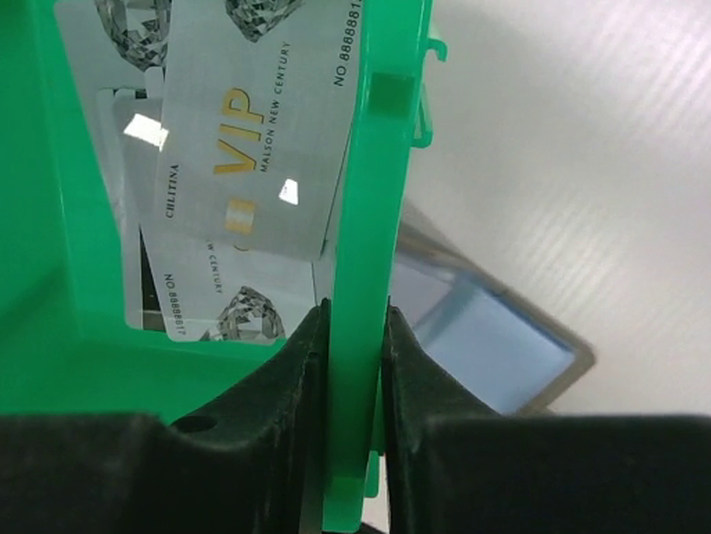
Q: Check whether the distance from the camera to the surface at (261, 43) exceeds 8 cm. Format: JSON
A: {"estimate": true}
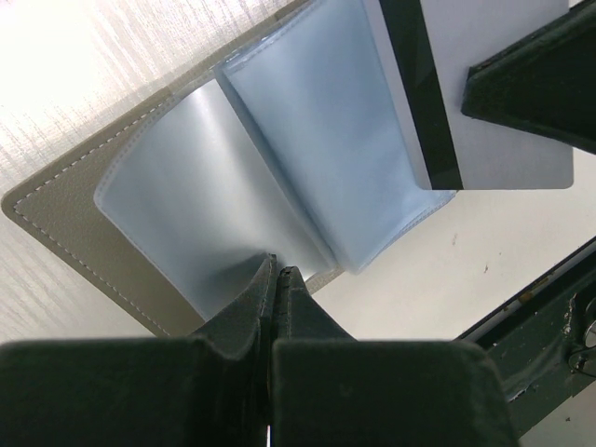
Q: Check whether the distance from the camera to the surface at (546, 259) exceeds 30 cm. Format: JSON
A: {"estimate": false}
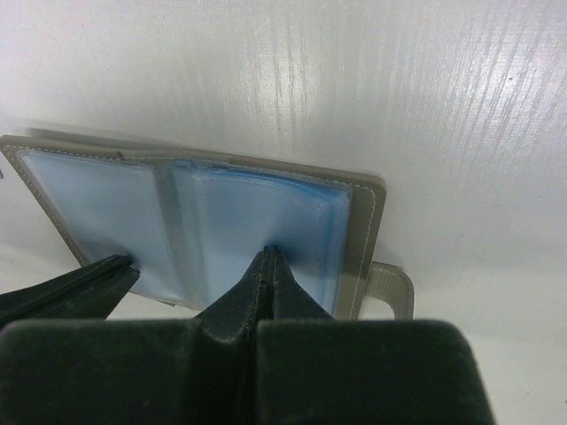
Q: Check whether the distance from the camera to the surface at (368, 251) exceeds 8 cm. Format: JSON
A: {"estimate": true}
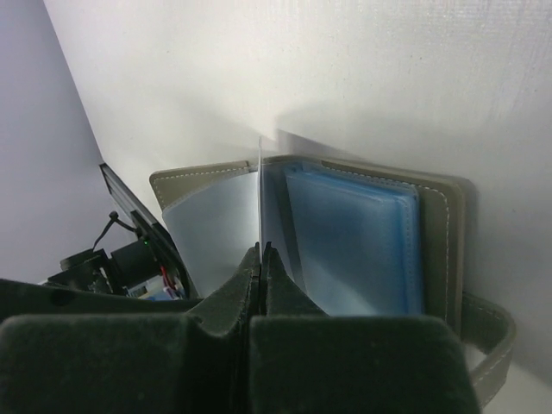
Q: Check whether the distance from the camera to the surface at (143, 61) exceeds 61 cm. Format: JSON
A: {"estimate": false}
